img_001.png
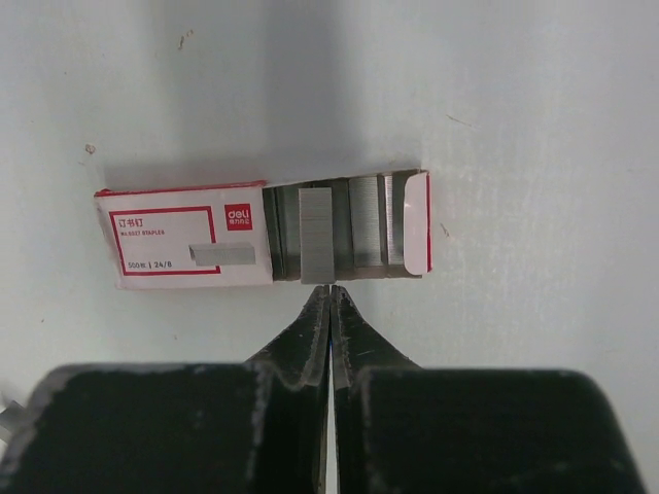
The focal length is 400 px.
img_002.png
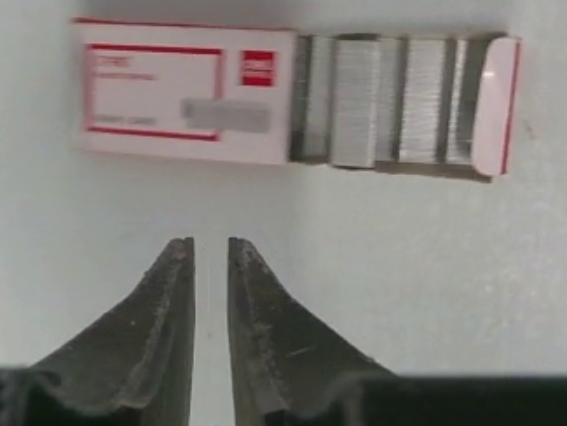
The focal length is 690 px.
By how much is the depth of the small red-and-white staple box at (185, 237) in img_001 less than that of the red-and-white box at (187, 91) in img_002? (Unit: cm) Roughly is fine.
4

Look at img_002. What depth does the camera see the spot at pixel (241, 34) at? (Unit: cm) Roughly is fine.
19

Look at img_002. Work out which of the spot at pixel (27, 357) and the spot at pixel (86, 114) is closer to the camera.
spot at pixel (86, 114)

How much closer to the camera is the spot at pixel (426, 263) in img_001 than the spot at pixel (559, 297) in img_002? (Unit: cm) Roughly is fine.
6

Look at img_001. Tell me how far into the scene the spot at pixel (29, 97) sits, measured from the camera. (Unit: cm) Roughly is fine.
15

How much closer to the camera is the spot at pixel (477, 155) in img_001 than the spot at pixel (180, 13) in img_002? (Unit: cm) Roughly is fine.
6

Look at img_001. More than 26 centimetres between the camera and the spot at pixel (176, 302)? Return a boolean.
False

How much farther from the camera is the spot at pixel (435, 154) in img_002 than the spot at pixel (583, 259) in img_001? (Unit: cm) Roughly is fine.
5

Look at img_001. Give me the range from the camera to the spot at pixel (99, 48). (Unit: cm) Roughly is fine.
15

